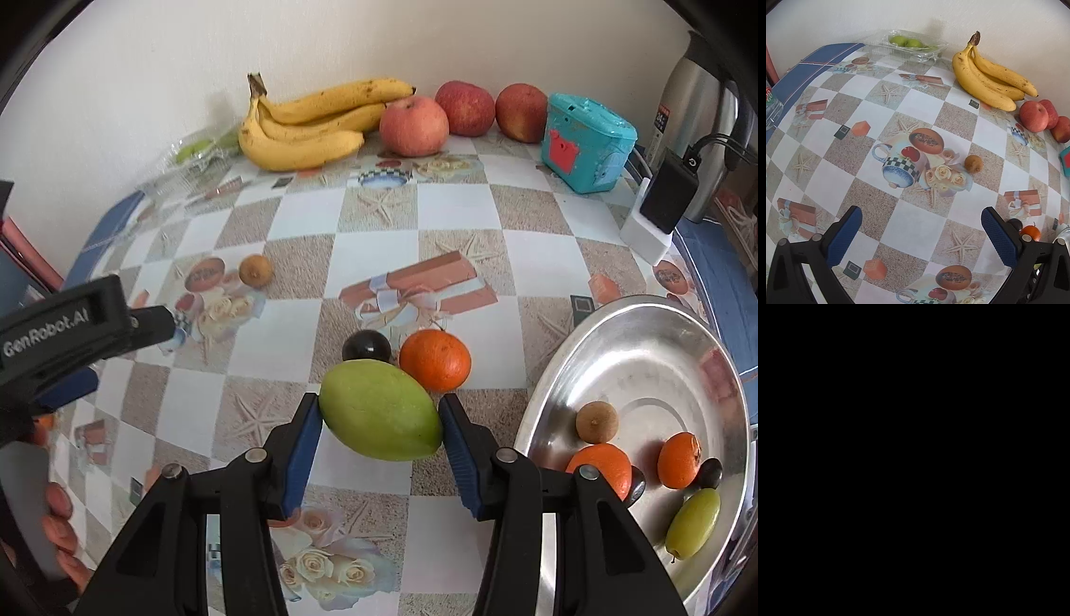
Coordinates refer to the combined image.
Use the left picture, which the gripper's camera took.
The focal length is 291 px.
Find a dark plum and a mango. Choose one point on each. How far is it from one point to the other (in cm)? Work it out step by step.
Dark plum: at (365, 347), depth ≈ 15.4 cm
Mango: at (380, 416), depth ≈ 9.9 cm
Gap across the image ≈ 2.2 cm
Depth gap = 15.4 - 9.9 = 5.5 cm
Straight-line distance = √(gap across the image² + depth gap²) = √(2.2² + 5.5²) = 5.9 cm
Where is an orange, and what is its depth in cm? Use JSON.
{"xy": [434, 360], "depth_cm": 13.6}
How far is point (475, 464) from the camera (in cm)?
7.1
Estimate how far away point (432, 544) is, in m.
0.121
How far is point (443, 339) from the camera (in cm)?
13.9
